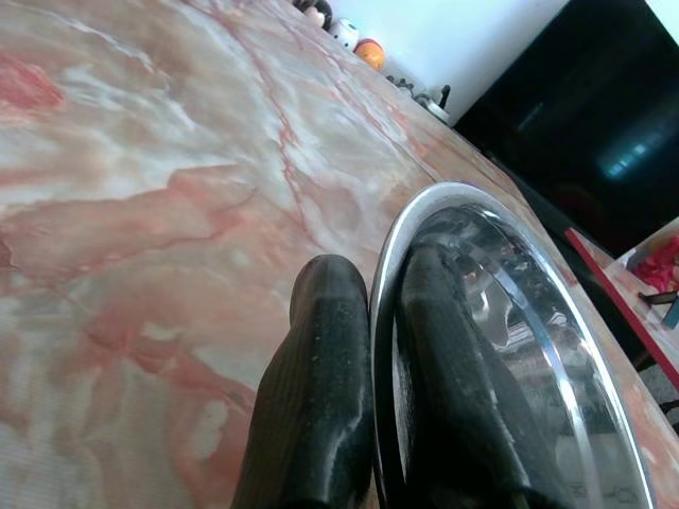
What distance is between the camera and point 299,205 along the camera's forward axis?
315 millimetres

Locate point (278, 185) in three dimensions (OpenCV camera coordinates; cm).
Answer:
(-4.7, -4.9, 31.5)

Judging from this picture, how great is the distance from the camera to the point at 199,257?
8.75 inches

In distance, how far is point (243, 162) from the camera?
12.08 inches

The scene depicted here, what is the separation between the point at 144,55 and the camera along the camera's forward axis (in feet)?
1.053

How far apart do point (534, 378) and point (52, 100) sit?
27.4cm

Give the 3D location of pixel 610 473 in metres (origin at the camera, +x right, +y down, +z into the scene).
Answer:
(0.099, 0.082, 0.159)

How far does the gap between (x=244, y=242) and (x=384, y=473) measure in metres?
0.199

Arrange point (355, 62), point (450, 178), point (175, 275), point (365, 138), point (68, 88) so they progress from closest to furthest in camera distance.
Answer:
point (175, 275) → point (68, 88) → point (365, 138) → point (450, 178) → point (355, 62)

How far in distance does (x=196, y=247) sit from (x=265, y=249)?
1.78 inches

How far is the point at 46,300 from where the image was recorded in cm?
15.9

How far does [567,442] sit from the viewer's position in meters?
0.166

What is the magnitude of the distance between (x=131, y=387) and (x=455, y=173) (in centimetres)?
60.7

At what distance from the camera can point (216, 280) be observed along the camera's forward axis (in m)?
0.219

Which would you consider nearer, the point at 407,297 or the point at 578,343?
the point at 407,297

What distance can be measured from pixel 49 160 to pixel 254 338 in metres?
0.129

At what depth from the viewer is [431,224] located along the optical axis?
12.8cm

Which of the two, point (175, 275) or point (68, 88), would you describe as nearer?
point (175, 275)

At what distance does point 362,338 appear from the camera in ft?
0.225

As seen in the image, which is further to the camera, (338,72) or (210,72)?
(338,72)

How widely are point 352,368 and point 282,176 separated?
27.9 centimetres

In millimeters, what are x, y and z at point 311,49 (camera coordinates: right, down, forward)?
(-47, -299, 633)

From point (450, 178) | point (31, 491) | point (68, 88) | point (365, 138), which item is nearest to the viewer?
point (31, 491)
